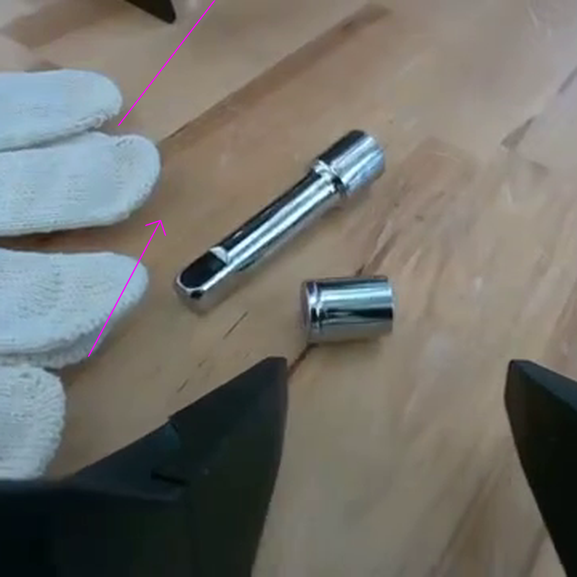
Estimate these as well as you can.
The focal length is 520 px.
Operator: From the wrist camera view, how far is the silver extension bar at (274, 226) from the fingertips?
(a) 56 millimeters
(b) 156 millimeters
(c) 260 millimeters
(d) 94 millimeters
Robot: (a) 56 millimeters
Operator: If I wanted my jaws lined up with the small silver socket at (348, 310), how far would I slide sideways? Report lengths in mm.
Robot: 10 millimeters left
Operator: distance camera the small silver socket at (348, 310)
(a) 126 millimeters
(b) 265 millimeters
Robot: (a) 126 millimeters
